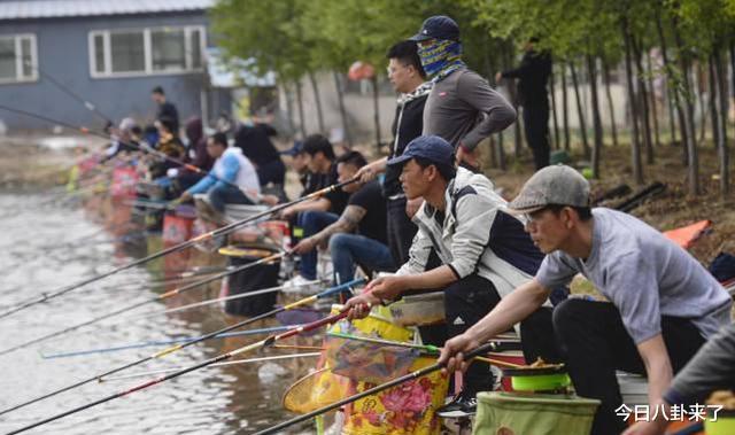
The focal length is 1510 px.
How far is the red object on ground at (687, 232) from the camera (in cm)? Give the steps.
Edge pixels: (665, 235), (711, 221)
True size: about 32.4 cm
Apparent size = sqrt((711 - 665)^2 + (235 - 221)^2) = 48 px
Depth = focal length * true size / apparent size = 1510 * 32.4 / 48 = 1019.2 cm
